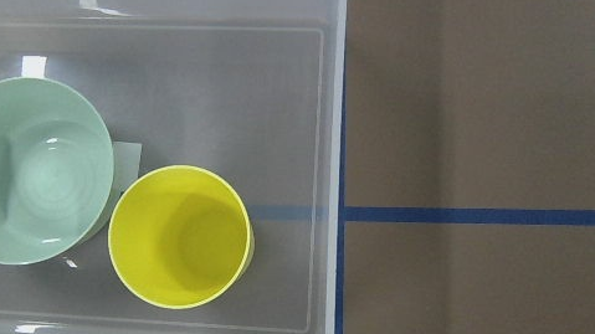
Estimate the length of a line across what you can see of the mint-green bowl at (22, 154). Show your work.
Real span ≈ 11.7 cm
Edge pixels: (21, 78), (21, 263)
Apparent span = 263 - 78 = 185 px
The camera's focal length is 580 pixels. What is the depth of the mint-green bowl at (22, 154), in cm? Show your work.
Depth = focal length × real span / apparent span = 580 × 11.7 / 185 = 36.7 cm
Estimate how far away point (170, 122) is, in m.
0.396
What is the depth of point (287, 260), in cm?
37.8
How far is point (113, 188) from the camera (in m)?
0.362
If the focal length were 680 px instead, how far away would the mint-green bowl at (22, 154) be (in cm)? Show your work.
Depth = focal length × real span / apparent span = 680 × 11.7 / 185 = 43.0 cm
